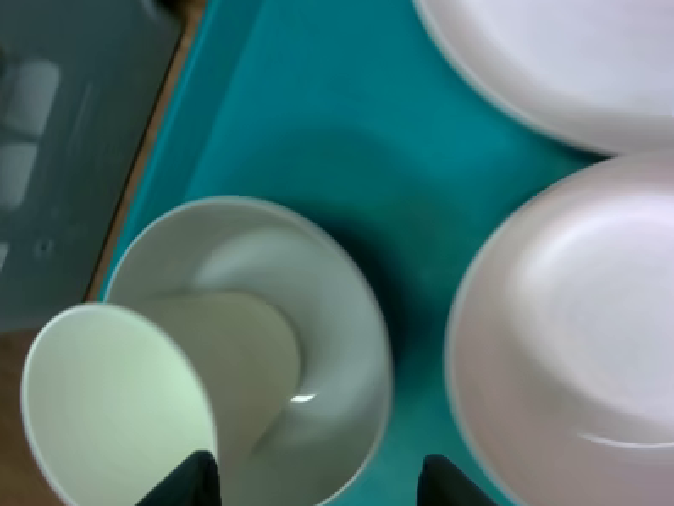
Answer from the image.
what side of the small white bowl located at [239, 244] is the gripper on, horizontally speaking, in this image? Right
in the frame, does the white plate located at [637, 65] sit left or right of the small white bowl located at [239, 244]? Right
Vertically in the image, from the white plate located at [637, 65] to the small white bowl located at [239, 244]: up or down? Down
